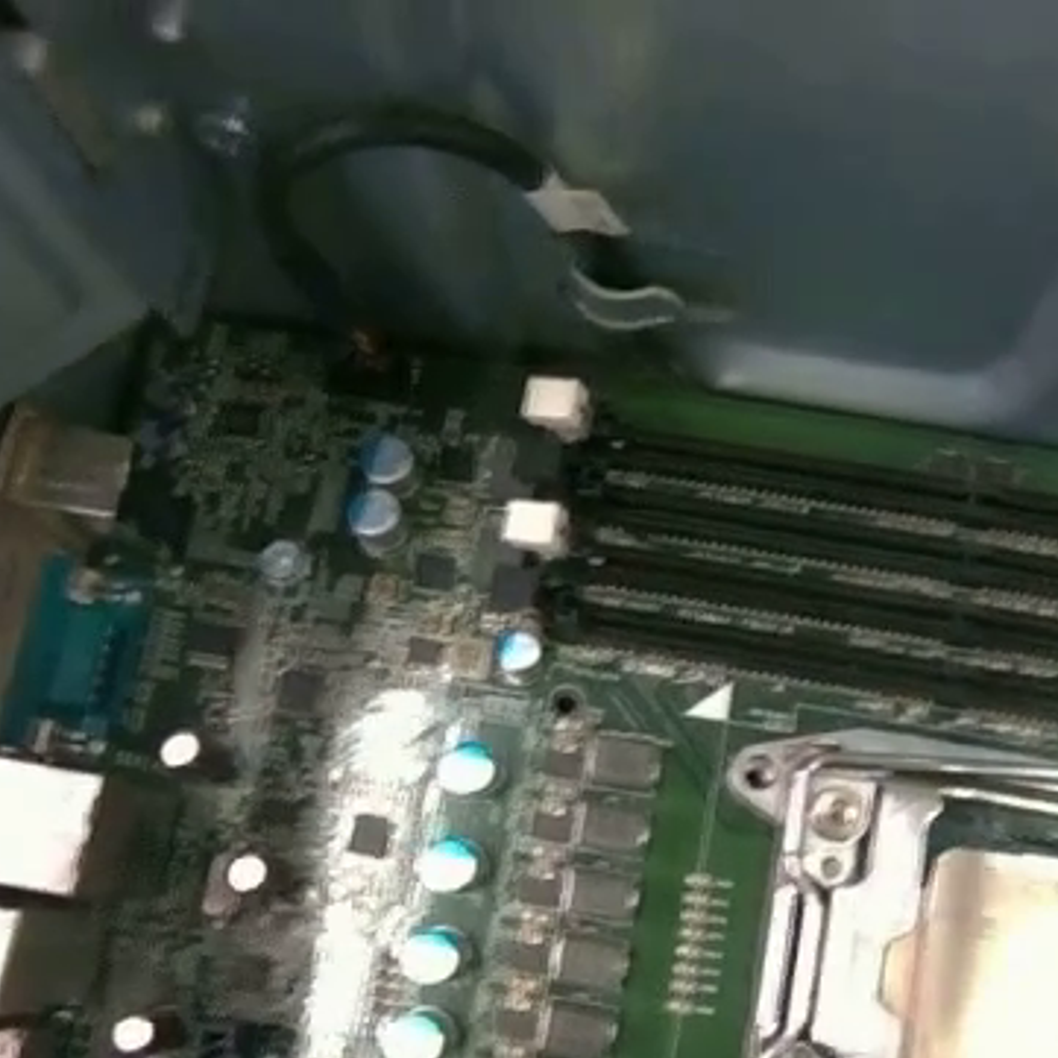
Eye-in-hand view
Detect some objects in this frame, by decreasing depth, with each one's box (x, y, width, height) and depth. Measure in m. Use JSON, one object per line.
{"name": "silver cylindrical capacitor", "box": [358, 431, 61, 64], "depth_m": 0.186}
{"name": "silver cylindrical capacitor", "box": [346, 487, 61, 70], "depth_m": 0.184}
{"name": "silver cylindrical capacitor", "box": [495, 627, 50, 56], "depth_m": 0.181}
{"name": "silver cylindrical capacitor", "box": [437, 739, 64, 58], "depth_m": 0.178}
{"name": "silver cylindrical capacitor", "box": [416, 835, 68, 59], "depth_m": 0.175}
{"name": "silver cylindrical capacitor", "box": [155, 730, 82, 53], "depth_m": 0.173}
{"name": "silver cylindrical capacitor", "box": [396, 923, 73, 65], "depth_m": 0.173}
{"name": "silver cylindrical capacitor", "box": [223, 850, 50, 47], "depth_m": 0.171}
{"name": "silver cylindrical capacitor", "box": [111, 1005, 77, 50], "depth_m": 0.168}
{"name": "black cable", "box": [258, 108, 296, 223], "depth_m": 0.144}

